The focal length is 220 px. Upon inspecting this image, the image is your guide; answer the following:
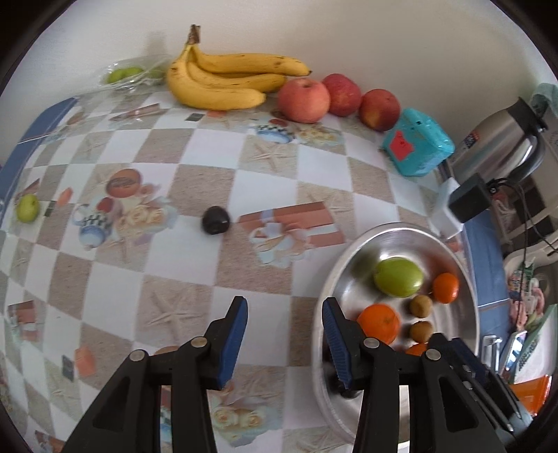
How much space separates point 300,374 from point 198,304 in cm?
10.3

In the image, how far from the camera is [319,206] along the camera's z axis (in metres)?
0.220

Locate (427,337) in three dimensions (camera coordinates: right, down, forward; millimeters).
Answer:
(144, 91, 164)

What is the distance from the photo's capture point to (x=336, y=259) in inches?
7.93

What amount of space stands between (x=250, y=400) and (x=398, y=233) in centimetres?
20.6

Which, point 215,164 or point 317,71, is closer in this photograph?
point 215,164

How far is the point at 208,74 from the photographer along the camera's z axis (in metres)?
0.239

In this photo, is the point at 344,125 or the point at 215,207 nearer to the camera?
the point at 215,207

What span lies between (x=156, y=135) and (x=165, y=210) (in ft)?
0.399

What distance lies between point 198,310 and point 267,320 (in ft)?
0.189

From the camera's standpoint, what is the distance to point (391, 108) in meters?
0.267

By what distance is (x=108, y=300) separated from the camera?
5.61 inches

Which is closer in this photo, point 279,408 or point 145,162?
point 279,408

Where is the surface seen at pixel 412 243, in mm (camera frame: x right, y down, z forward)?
(143, -2, 206)

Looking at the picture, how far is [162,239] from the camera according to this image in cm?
17.5

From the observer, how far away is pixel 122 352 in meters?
0.129

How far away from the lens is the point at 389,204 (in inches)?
9.61

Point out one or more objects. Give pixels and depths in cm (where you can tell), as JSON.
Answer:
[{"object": "charger block", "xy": [467, 202]}, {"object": "dark plum", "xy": [216, 220], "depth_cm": 17.2}, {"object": "small green fruit", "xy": [27, 208]}, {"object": "teal box", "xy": [416, 146], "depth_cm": 22.8}, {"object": "steel kettle", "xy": [502, 139]}]
